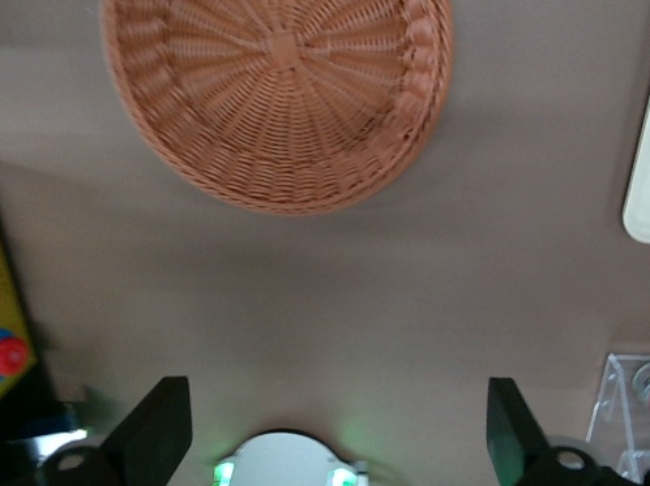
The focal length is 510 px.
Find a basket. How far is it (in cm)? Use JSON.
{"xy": [279, 33], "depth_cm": 45.7}
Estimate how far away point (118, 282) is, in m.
0.58
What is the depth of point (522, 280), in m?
0.56
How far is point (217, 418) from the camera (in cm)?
66.5
